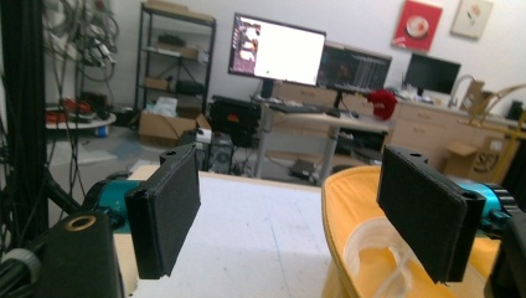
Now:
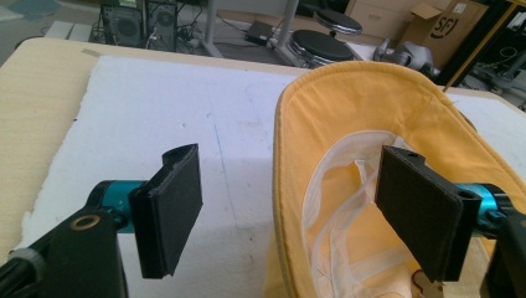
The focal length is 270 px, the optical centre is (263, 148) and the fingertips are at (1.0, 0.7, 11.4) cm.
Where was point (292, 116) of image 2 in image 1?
[332, 194]
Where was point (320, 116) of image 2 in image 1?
[352, 199]
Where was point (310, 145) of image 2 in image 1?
[346, 217]
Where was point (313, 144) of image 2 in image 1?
[348, 217]
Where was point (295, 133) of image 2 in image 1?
[335, 204]
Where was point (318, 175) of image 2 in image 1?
[354, 240]
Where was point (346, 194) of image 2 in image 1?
[384, 277]
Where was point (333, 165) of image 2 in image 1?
[369, 245]
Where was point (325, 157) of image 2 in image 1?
[359, 227]
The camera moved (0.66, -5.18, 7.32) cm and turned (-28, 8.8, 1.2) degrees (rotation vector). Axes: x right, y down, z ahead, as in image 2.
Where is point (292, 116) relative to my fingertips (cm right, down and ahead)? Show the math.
In image 1: (332, 194)
Lens distortion: small
With the camera's turn undone = (332, 194) rotated by (28, -8.8, -1.2) degrees = (290, 58)
Parallax in y = 58 - 116 = -58 px
Pixels from centre = 58 - 148 = -90 px
Depth = (focal length · move down - pixels from centre · move ahead) / parallax = (270 · (-5.18) - (-90) · 7.32) / (-58) = (-1398.6 - (-658.8)) / (-58) = -739.8 / (-58) = 12.8 cm
Right of the camera = (x - centre x) · depth / focal length = (292 - 263) · 12.8 / 270 = 1.4 cm
Down from the camera = (y - centre y) · depth / focal length = (116 - 148) · 12.8 / 270 = -1.5 cm
From the fingertips = (right, down, depth) - fingertips = (1.4, -1.5, 12.8) - (1.0, 0.7, 11.4) = (0.4, -2.2, 1.4) cm
Between the fingers? no
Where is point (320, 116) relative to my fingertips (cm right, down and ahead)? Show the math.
In image 1: (352, 199)
Lens distortion: small
With the camera's turn undone = (352, 199) rotated by (28, -8.8, -1.2) degrees = (309, 63)
Parallax in y = 63 - 116 = -53 px
Pixels from centre = 63 - 148 = -85 px
Depth = (focal length · move down - pixels from centre · move ahead) / parallax = (270 · (-5.18) - (-85) · 7.32) / (-53) = (-1398.6 - (-622.2)) / (-53) = -776.4 / (-53) = 14.6 cm
Right of the camera = (x - centre x) · depth / focal length = (320 - 263) · 14.6 / 270 = 3.1 cm
Down from the camera = (y - centre y) · depth / focal length = (116 - 148) · 14.6 / 270 = -1.7 cm
From the fingertips = (right, down, depth) - fingertips = (3.1, -1.7, 14.6) - (1.0, 0.7, 11.4) = (2.1, -2.4, 3.2) cm
Between the fingers? no
